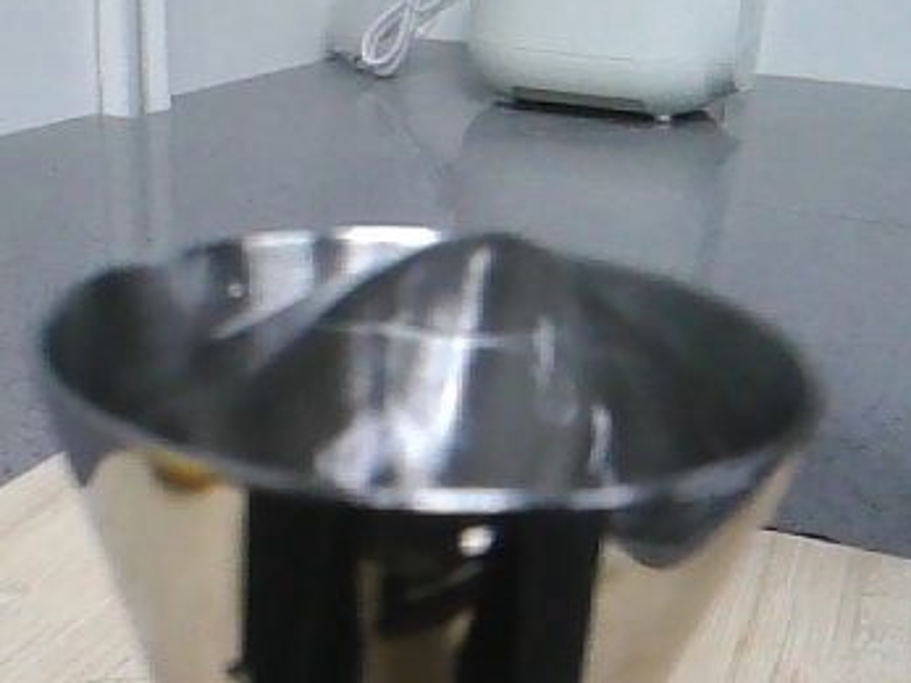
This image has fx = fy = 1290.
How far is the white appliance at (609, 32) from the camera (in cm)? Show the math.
True span ≈ 20.7 cm
Opposite edges: (473, 32), (760, 32)
Span in the image = 760 - 473 = 287 px
Distance from the camera = focal length × true span / span in the image = 1290 × 20.7 / 287 = 93.0 cm
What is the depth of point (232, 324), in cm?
9.7
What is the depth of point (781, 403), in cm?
8.2
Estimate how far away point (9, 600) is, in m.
0.270
